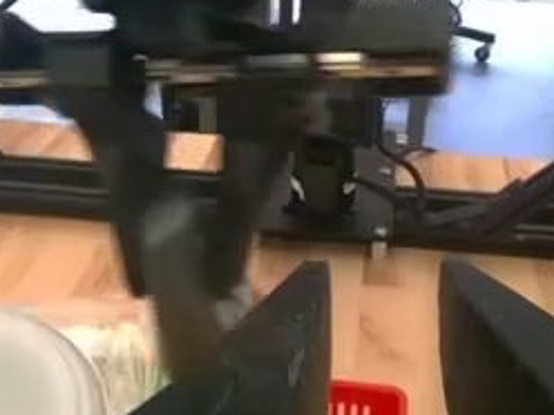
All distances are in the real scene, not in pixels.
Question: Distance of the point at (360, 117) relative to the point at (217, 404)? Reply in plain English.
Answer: roughly 518 mm

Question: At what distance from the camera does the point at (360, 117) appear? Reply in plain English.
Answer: It's roughly 570 mm from the lens.

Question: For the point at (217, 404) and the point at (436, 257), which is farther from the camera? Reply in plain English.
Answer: Farther: the point at (436, 257)

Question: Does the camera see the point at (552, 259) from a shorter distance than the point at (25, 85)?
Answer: Nope.

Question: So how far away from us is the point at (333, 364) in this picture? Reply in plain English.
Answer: It's about 497 mm away.

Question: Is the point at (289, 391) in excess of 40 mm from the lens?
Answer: Yep.

